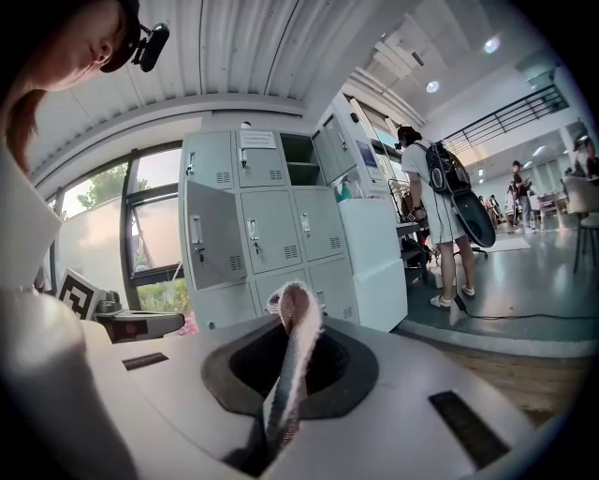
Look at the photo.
Question: i need the depth for the surface at (x=278, y=268)
Answer in inches.
Answer: 27.2 inches

Question: What's nearer the camera in this picture, the surface at (x=411, y=255) or the surface at (x=183, y=235)?
Answer: the surface at (x=183, y=235)

Question: Which sits closer to the camera, the surface at (x=198, y=237) or the surface at (x=256, y=229), in this frame?
Answer: the surface at (x=198, y=237)

Question: I'd like the distance from the camera to the surface at (x=221, y=132). Answer in inches.
Answer: 26.1 inches

Question: Where along the depth axis is the surface at (x=241, y=144), counting from the camera, in inches?
Answer: 27.6 inches

Question: How far would I have to move to get from the surface at (x=278, y=268) to the surface at (x=411, y=255) in a straight line, in inches?
Answer: 56.2 inches

